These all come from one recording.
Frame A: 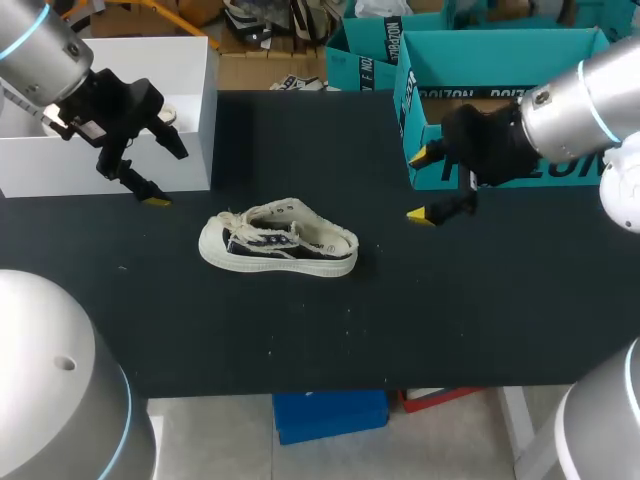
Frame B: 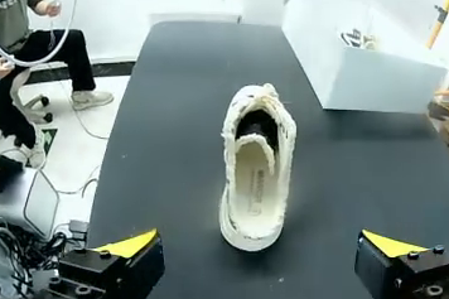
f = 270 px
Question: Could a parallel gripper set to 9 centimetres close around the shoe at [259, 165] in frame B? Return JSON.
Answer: {"value": true}

